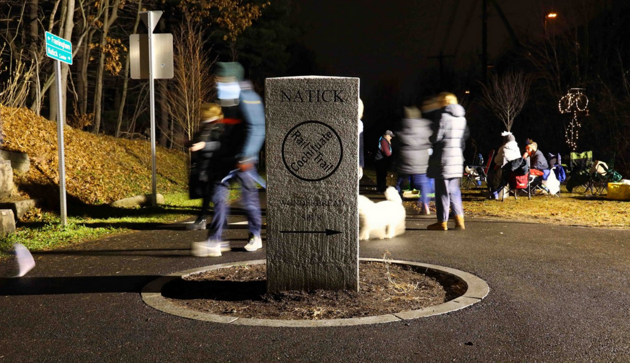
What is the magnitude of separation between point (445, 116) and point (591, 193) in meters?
8.63

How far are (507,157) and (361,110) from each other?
712cm

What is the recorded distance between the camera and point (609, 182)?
1415 cm

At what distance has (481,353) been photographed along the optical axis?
3.56 m

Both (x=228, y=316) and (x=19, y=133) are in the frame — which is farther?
(x=19, y=133)

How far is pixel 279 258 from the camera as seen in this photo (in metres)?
4.77

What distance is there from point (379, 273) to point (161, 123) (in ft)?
82.5

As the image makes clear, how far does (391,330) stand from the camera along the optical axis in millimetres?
3970

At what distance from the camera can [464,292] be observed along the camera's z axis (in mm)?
5057

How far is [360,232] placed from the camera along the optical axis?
7.76 metres

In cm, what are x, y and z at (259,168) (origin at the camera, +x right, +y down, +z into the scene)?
(-293, -68, 3169)

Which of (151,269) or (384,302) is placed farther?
(151,269)

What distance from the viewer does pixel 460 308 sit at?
4460mm

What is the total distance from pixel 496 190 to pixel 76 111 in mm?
16474

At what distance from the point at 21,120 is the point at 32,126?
0.34 m

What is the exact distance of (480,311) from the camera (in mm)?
4419

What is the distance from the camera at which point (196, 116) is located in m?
21.4

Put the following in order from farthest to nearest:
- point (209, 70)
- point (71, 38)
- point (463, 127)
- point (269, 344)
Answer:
point (209, 70), point (71, 38), point (463, 127), point (269, 344)

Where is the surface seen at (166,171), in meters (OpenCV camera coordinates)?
(-4.91, -0.32, 19.82)

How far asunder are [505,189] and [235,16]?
1431cm

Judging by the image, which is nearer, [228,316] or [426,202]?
[228,316]

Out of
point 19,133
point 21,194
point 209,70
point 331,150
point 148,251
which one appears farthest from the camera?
point 209,70

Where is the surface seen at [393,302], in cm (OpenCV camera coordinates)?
(62, 96, 477)
